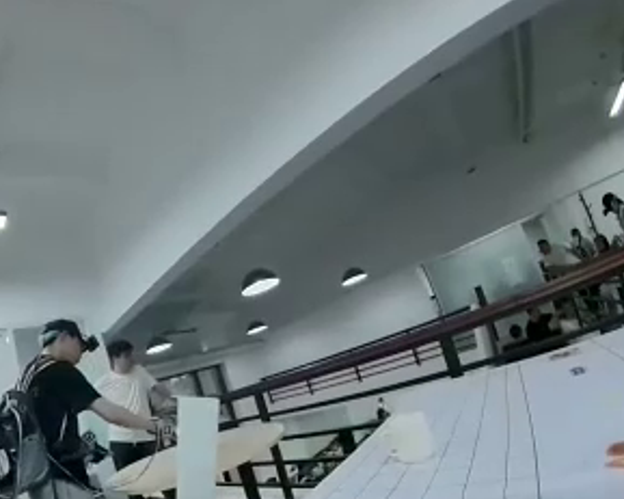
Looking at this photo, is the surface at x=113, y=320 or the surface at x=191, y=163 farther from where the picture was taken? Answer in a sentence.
That would be the surface at x=113, y=320.
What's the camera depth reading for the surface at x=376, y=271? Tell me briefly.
About 7.33 metres.
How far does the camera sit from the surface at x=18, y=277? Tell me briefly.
2.65 metres.
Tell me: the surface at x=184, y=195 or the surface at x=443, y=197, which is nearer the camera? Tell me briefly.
Looks like the surface at x=184, y=195.
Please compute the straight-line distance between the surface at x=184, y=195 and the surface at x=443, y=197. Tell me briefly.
~5.28 metres
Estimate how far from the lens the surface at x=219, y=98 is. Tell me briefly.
Roughly 2.42 metres from the viewpoint.
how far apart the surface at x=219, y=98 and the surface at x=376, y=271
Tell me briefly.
Roughly 5.53 metres.
